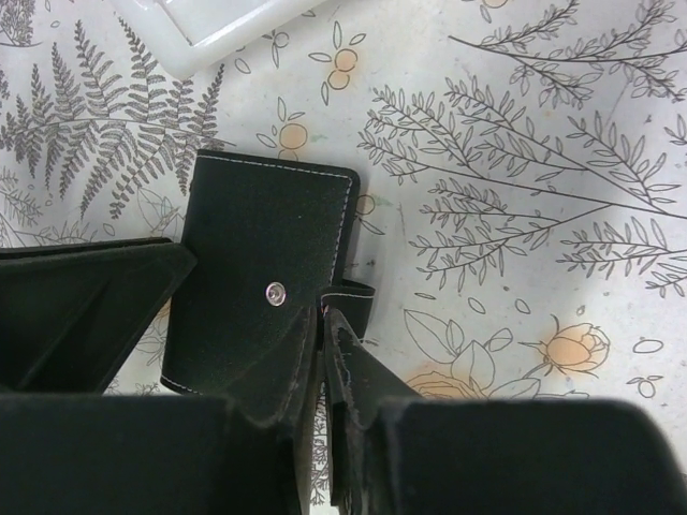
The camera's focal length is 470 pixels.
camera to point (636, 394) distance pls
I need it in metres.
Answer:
0.154 m
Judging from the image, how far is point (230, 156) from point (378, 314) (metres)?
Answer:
0.088 m
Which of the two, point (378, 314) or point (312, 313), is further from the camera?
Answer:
point (378, 314)
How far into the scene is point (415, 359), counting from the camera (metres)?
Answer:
0.178 m
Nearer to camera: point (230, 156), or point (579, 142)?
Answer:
point (579, 142)
